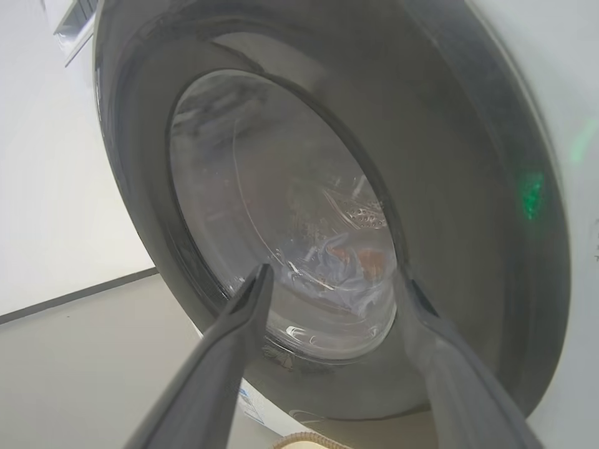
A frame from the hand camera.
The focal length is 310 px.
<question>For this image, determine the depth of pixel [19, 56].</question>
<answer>About 156.0 cm.</answer>
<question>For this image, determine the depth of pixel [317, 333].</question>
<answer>About 36.7 cm.</answer>
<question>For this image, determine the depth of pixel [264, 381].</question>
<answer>About 39.2 cm.</answer>
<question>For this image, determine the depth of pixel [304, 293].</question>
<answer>About 42.7 cm.</answer>
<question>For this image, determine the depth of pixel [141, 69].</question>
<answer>About 27.1 cm.</answer>
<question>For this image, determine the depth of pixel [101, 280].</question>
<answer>About 186.3 cm.</answer>
